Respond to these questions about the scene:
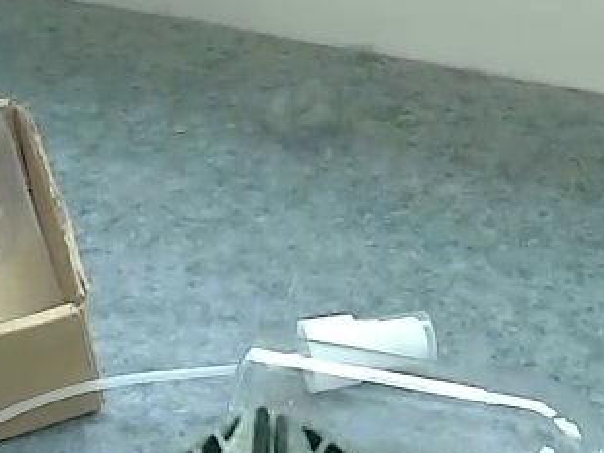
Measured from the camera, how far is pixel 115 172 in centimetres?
39.0

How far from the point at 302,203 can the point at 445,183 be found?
0.062 metres

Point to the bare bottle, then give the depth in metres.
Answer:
(451, 434), 0.253 metres

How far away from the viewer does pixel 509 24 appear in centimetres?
43.8

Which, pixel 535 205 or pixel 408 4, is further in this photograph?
pixel 408 4

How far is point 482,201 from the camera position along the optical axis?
14.00 inches

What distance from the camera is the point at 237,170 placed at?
0.386m

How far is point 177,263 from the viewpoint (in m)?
0.331

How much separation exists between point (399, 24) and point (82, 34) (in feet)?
0.621

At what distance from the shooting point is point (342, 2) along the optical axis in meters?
0.480

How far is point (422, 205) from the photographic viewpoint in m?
0.355

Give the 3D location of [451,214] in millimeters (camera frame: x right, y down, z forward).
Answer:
(60, -5, 348)

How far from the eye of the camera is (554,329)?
0.289 m

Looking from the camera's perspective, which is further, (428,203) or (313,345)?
(428,203)

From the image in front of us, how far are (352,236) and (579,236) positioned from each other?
0.286ft

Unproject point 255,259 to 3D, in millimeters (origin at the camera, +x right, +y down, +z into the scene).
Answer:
(-18, 12, 329)

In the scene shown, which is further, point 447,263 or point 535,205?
point 535,205

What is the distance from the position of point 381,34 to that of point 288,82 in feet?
0.202
